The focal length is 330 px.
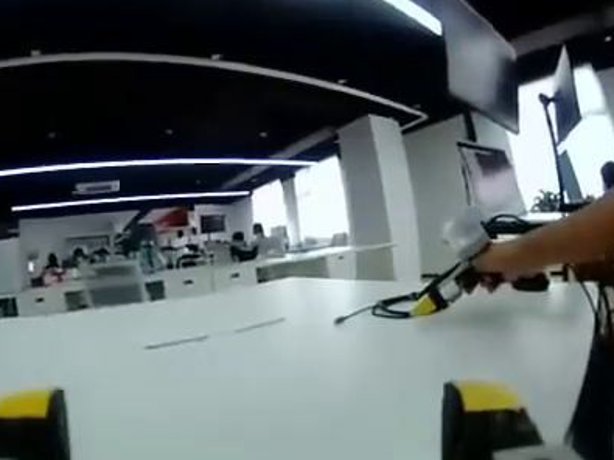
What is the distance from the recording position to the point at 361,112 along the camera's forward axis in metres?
4.958

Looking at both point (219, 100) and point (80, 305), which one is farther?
point (219, 100)

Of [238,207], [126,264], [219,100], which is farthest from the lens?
[238,207]

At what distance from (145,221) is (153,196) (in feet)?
1.747

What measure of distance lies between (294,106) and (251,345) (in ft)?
14.296

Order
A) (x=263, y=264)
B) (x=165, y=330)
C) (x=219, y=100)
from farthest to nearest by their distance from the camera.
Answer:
(x=219, y=100) → (x=263, y=264) → (x=165, y=330)

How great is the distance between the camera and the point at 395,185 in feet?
15.646

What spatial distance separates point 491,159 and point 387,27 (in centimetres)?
269.7

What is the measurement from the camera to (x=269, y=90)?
3861 mm

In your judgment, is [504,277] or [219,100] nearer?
[504,277]

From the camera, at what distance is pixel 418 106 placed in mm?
4863

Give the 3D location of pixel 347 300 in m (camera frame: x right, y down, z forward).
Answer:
(0.105, 0.177, 0.813)

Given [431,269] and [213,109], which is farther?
[431,269]

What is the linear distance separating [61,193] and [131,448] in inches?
257.13

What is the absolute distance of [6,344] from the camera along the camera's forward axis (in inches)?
18.33

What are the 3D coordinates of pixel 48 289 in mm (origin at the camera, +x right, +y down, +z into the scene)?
(-1868, 438, 1817)

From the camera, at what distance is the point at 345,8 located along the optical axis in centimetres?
253.0

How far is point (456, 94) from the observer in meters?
0.728

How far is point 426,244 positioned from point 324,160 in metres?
2.638

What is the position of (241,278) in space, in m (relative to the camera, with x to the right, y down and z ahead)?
(-0.560, 0.424, 2.766)

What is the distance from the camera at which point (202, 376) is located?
0.383 meters

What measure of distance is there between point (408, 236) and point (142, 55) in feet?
13.716

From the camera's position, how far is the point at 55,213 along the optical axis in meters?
5.036
